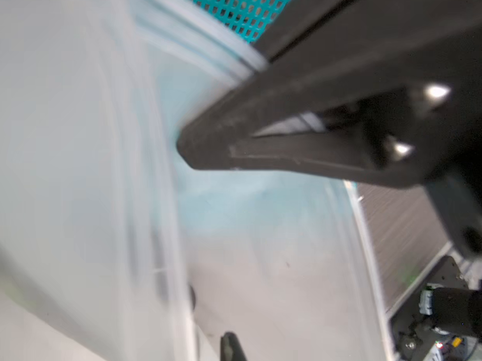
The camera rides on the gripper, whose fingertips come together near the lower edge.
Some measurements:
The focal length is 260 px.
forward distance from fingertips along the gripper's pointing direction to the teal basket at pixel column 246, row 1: 12.3 inches
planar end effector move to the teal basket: 1.9 inches right, 5.7 inches up
